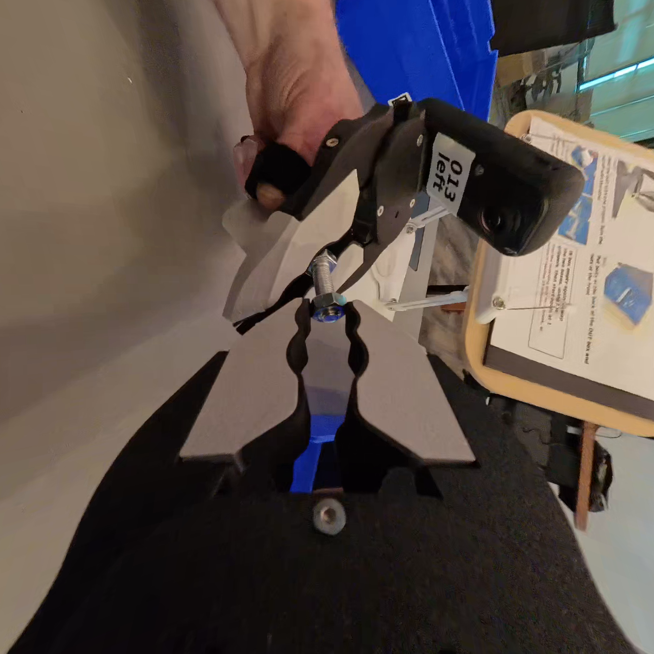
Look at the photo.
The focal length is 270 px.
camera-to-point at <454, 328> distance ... 122.7 inches
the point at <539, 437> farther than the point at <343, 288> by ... 46.1 inches
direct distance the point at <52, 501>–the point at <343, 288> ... 8.7 inches
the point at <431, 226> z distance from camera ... 22.6 inches
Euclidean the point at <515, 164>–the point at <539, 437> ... 66.0 inches
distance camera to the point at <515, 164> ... 5.0 inches
